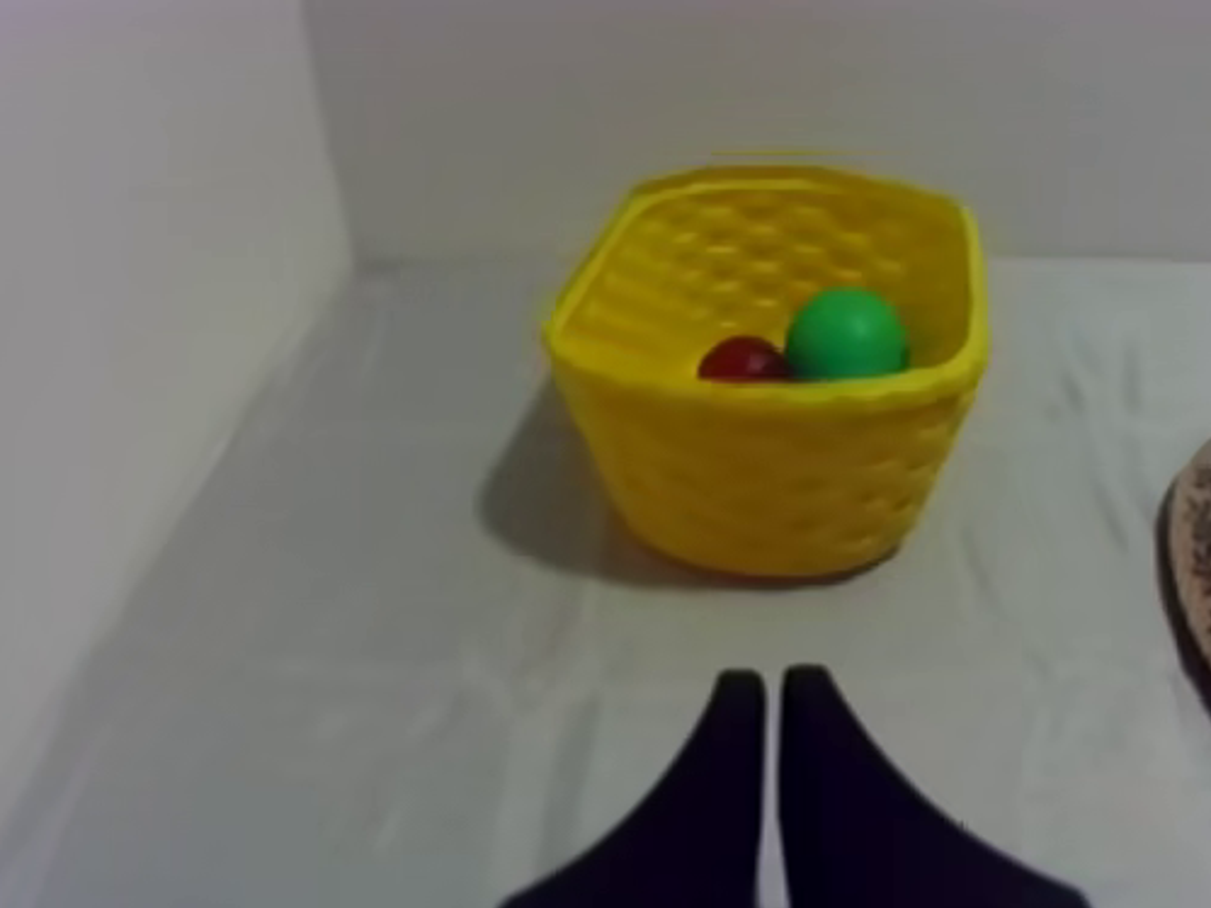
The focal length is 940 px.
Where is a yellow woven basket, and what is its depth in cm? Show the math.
Position in the image: (760, 462)
Edges: (552, 372), (984, 372)
Span in the image = 984 − 552 = 432 px
Physical span ≈ 17.9 cm
Distance from the camera = focal length × physical span ÷ span in the image = 940 × 17.9 ÷ 432 = 38.9 cm
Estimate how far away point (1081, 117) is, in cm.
63.5
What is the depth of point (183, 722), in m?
0.377
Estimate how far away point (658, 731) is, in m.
0.372
